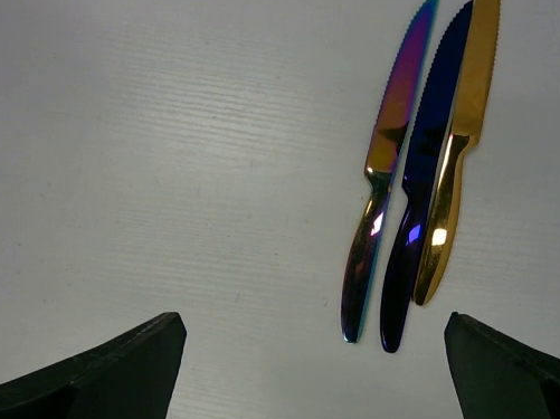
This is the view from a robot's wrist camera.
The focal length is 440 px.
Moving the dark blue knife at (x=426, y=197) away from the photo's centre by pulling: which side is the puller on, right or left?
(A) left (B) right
B
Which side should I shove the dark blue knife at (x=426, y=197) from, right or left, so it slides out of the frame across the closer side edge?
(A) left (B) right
A
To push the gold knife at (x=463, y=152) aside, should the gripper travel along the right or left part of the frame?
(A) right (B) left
A
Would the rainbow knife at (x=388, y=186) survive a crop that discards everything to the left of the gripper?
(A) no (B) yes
B
